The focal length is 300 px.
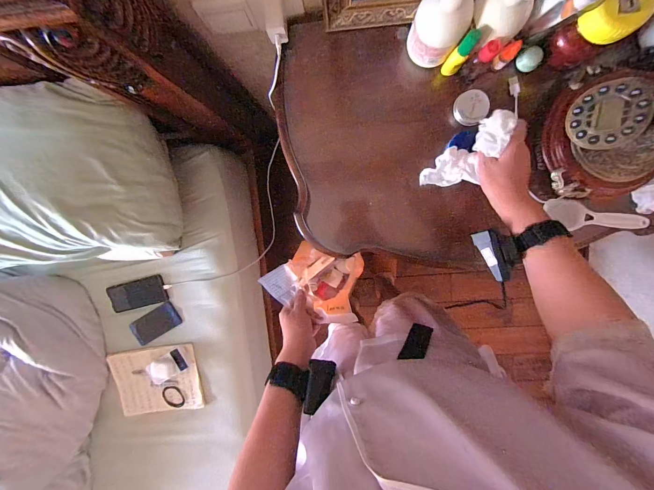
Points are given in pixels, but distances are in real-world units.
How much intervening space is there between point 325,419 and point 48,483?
0.914m

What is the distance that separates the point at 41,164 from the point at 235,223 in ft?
1.264

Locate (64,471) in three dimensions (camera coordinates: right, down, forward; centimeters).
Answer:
(-67.0, 58.1, 75.5)

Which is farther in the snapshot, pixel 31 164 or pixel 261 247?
pixel 261 247

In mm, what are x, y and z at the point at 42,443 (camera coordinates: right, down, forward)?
(-689, 481, 716)

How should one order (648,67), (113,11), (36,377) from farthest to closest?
(36,377) → (648,67) → (113,11)

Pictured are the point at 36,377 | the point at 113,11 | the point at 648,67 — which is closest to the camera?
the point at 113,11

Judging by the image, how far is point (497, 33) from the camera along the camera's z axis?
401 mm

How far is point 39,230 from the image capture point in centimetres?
55.5

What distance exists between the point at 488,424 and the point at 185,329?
743mm

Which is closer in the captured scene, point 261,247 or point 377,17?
point 377,17

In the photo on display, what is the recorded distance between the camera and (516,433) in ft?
0.726

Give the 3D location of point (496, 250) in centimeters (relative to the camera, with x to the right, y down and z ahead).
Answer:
(22.7, 0.8, 39.5)

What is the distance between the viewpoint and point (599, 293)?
325 millimetres

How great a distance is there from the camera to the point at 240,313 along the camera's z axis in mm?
777

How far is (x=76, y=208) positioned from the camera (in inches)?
21.11

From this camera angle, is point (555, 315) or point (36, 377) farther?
point (36, 377)

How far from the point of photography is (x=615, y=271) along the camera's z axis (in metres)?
1.012

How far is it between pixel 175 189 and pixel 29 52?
33.6 centimetres

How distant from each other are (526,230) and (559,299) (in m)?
0.090

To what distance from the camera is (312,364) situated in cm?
44.3

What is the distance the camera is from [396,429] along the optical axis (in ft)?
0.852

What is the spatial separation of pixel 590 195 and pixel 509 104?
0.644ft
